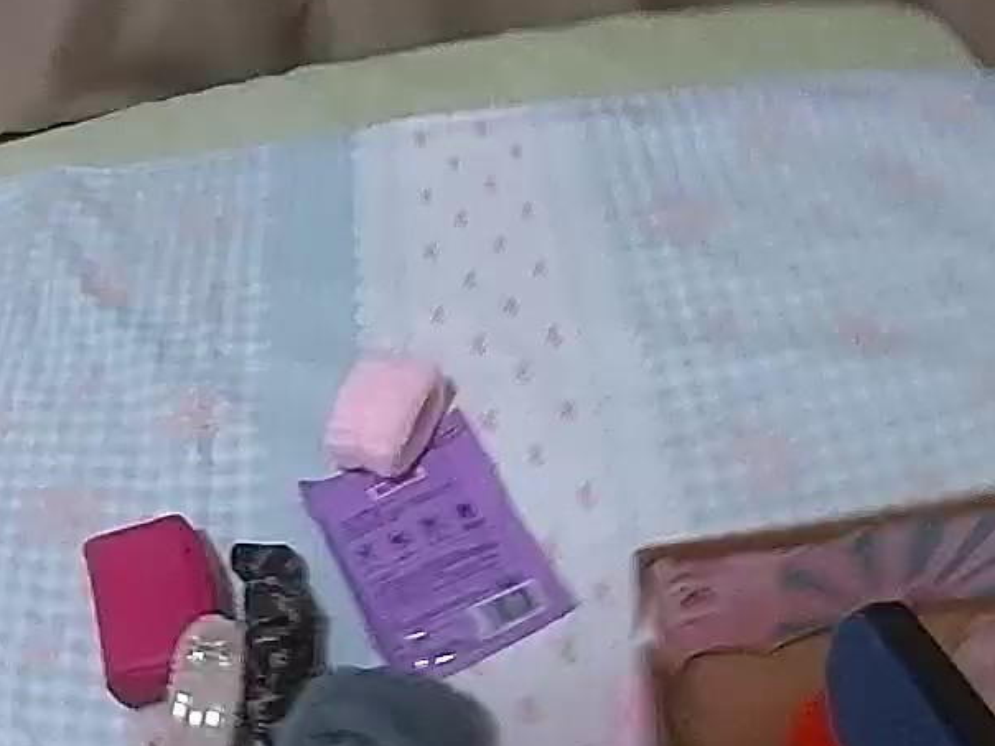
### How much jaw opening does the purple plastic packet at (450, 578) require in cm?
about 9.7 cm

